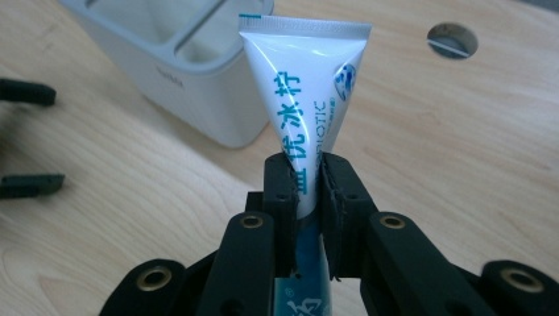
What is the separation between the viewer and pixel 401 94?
0.894 ft

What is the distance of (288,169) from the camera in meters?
0.09

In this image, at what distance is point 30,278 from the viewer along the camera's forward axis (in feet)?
0.73

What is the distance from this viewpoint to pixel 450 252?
21.7 cm

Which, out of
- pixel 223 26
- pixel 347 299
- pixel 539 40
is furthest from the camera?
pixel 539 40

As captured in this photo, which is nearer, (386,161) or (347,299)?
(347,299)

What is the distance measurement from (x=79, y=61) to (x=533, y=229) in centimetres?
45.2

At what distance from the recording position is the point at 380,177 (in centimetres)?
24.2

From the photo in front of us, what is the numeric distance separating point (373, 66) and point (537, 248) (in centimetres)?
20.2

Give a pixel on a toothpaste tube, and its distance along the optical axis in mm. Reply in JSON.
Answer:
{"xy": [303, 86], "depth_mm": 87}

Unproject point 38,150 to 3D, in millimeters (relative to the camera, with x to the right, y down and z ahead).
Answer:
(-227, -7, 269)

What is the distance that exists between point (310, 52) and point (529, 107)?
11.05 inches

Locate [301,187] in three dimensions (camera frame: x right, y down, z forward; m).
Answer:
(0.007, 0.010, 0.092)

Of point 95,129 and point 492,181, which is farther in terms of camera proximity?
point 95,129

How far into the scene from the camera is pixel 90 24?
18.5 centimetres

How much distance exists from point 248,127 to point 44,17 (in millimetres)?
307

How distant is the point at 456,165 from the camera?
0.24 m

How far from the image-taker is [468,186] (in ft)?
0.77
